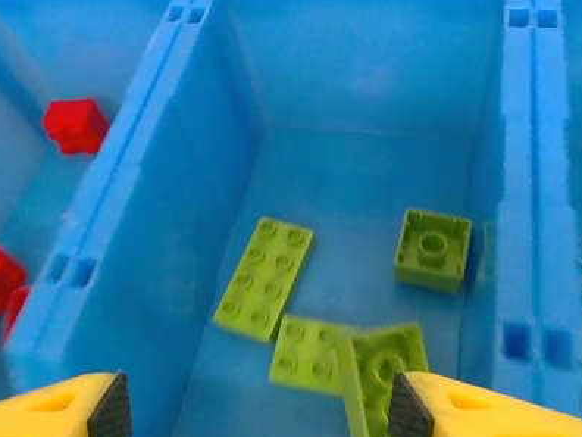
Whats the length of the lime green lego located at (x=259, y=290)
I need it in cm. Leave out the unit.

6.3

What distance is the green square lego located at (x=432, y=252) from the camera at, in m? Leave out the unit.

0.282

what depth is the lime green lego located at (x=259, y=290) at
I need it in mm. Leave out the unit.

293

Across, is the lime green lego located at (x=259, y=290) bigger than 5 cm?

no

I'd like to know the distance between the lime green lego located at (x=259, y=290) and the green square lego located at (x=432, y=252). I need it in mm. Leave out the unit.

88

